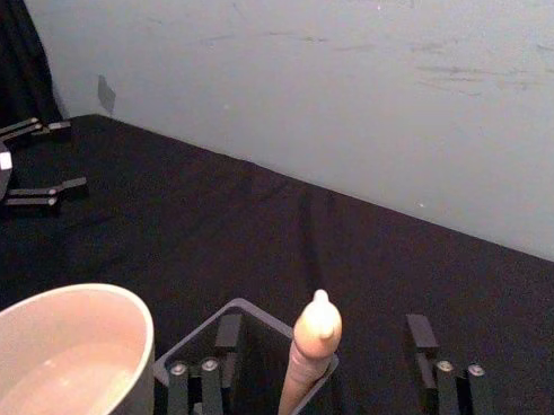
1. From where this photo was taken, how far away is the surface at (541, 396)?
about 0.281 m
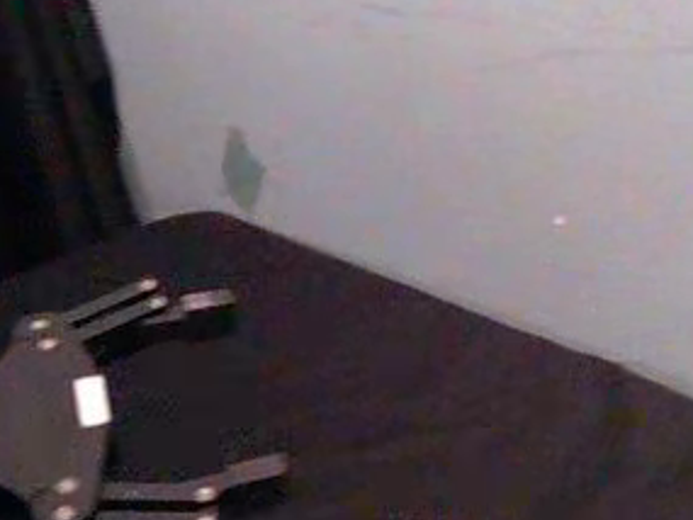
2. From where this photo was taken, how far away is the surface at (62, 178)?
about 0.911 m
